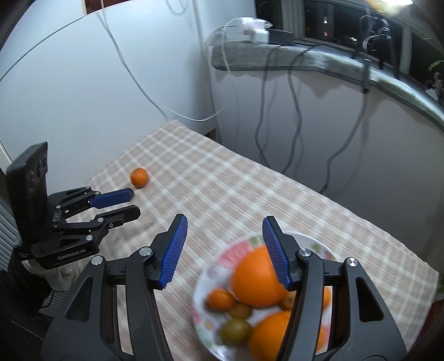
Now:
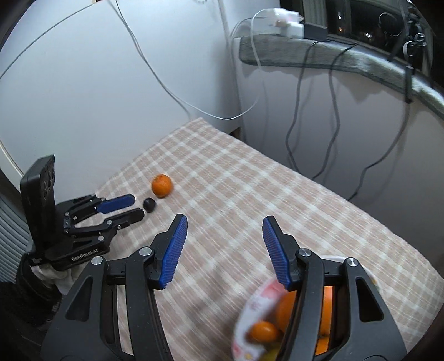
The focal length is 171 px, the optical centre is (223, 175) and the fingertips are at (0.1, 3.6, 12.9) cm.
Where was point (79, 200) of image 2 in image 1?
[72, 191]
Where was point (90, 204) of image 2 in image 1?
[83, 197]
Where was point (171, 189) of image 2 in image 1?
[147, 180]
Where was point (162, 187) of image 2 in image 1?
[139, 178]
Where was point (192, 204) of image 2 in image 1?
[164, 192]
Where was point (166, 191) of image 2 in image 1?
[142, 181]
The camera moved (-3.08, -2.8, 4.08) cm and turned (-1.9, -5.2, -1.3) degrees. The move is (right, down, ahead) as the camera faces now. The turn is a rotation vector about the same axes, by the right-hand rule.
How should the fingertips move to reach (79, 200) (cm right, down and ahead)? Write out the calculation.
In image 1: (72, 191)
Lens distortion: too large to triangulate
Depth by eye ≈ 18.8 cm
Right of the camera ≈ -21.8 cm
Down from the camera ≈ 3.7 cm
From the fingertips = (right, down, depth) - fingertips = (-21.8, 3.7, 18.8) - (0.1, 3.6, 12.9) = (-21.9, 0.1, 5.9) cm
Would the fingertips close on that exact spot? no
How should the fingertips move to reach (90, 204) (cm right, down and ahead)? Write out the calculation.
In image 1: (83, 197)
Lens distortion: too large to triangulate
Depth by eye ≈ 18.3 cm
Right of the camera ≈ -18.6 cm
Down from the camera ≈ 4.1 cm
From the fingertips = (right, down, depth) - fingertips = (-18.6, 4.1, 18.3) - (0.1, 3.6, 12.9) = (-18.7, 0.5, 5.4) cm
Would the fingertips close on that exact spot? no
